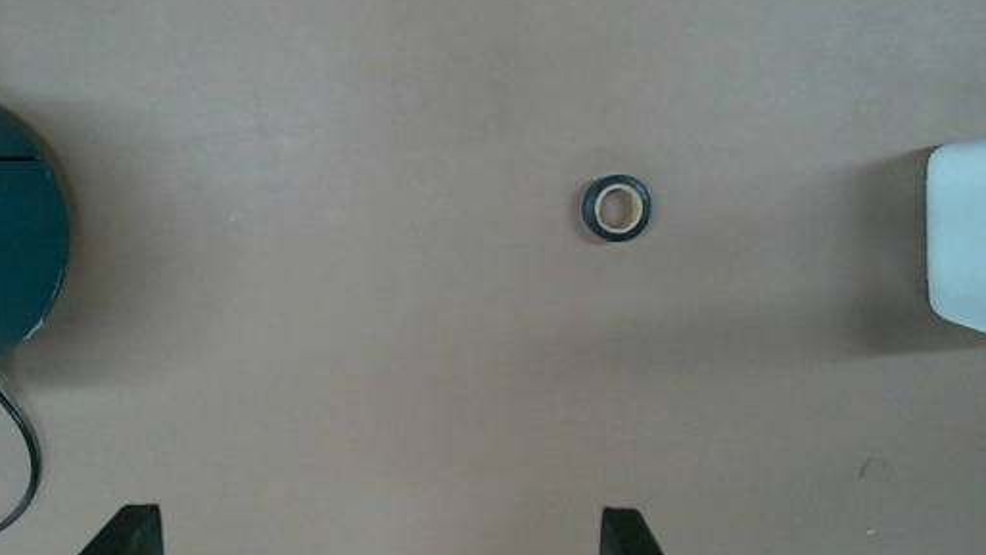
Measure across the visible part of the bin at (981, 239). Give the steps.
Actual span ≈ 13.6 cm
Edge pixels: (980, 143), (980, 331)
Apparent span = 331 - 143 = 188 px
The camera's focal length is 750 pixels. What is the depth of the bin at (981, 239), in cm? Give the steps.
Depth = focal length · actual span / apparent span = 750 · 13.6 / 188 = 54.3 cm
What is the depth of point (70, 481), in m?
0.661
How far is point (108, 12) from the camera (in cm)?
59.8
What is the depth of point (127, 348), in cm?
64.0
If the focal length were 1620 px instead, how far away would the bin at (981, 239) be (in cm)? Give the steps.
Depth = focal length · actual span / apparent span = 1620 · 13.6 / 188 = 117.2 cm
